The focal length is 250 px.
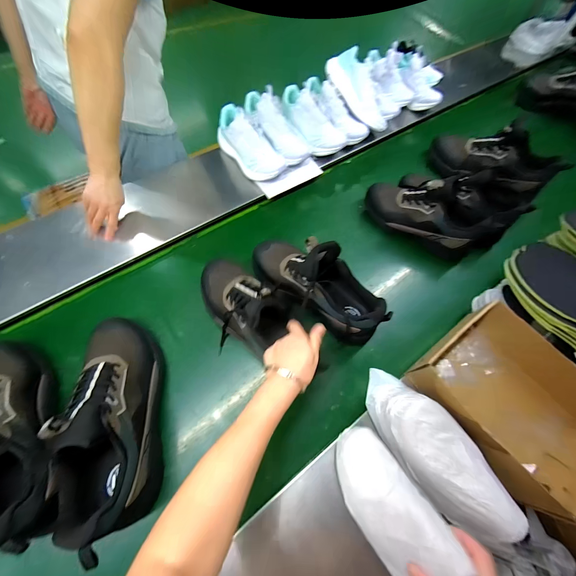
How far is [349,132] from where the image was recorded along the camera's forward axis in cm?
74.0

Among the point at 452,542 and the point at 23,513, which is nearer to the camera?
the point at 452,542

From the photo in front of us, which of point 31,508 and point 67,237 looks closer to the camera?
point 31,508

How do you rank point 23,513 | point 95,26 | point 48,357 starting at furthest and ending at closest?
point 48,357
point 95,26
point 23,513

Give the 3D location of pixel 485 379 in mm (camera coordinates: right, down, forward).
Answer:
(408, 190, 524)

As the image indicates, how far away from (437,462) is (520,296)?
35.9 centimetres

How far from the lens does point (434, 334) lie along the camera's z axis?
0.694 metres

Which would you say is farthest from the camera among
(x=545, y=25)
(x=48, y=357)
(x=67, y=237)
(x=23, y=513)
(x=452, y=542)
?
(x=545, y=25)

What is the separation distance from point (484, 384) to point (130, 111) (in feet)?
3.300

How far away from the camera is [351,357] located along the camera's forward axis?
0.552 m

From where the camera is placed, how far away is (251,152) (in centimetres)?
66.3

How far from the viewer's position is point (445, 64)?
1.450 meters

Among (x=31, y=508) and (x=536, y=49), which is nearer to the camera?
(x=31, y=508)

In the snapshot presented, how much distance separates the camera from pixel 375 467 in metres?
0.363

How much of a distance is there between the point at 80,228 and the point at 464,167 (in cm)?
105.7

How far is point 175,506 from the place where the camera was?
10.19 inches

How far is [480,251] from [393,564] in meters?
0.655

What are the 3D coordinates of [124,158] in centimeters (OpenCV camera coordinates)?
(-42.7, -33.8, 66.3)

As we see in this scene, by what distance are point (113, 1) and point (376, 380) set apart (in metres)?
0.825

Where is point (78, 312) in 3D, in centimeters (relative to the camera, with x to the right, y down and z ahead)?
(-45.0, 5.4, 54.5)

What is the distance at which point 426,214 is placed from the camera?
0.612 meters

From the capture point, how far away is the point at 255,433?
0.309 meters

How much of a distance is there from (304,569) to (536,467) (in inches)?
17.77
